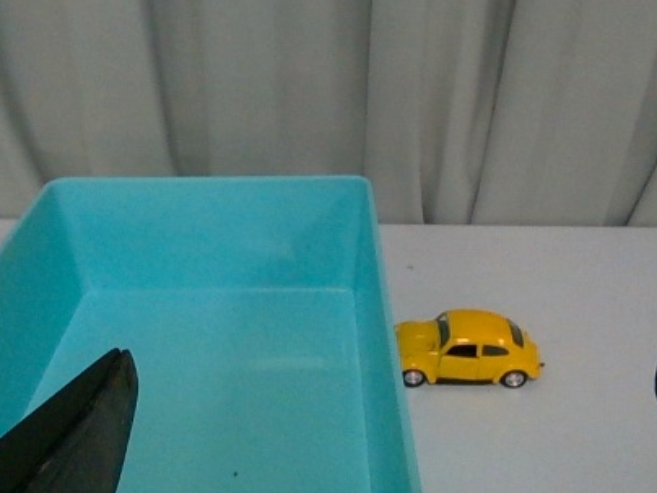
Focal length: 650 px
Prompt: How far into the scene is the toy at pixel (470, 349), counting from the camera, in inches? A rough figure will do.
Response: The camera is 17 in from the toy at pixel (470, 349).

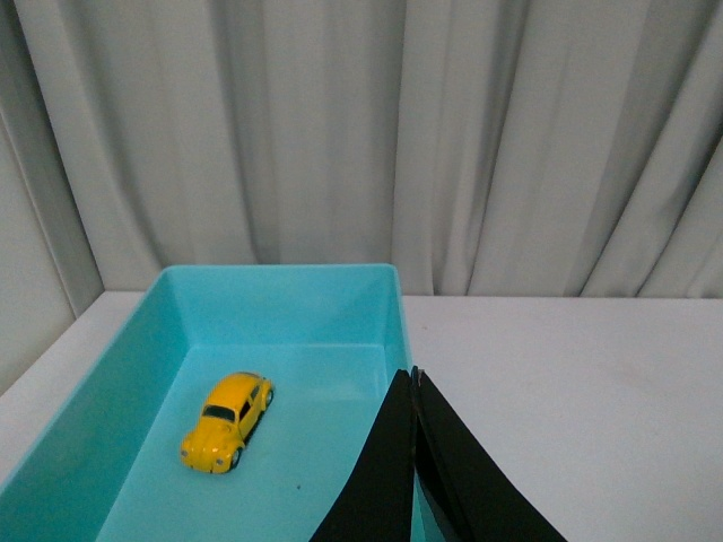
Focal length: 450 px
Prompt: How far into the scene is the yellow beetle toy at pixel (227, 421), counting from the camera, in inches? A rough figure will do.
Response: The camera is 14 in from the yellow beetle toy at pixel (227, 421).

